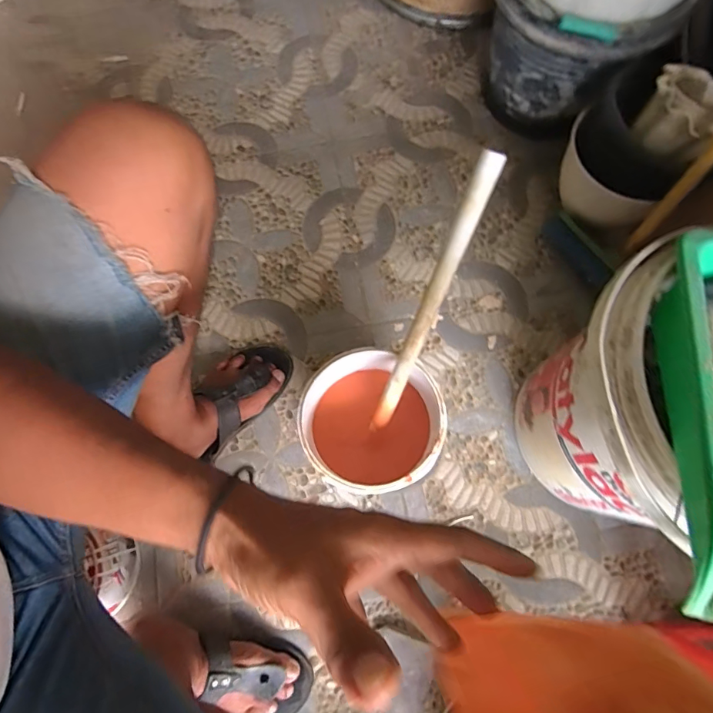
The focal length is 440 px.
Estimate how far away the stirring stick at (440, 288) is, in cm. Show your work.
Edges: (495, 151), (383, 426)
True span ≈ 34.5 cm
Span in pixels = sqrt((495 - 383)^2 + (426 - 151)^2) = 297 px
Depth = focal length * true span / span in pixels = 440 * 34.5 / 297 = 51.1 cm
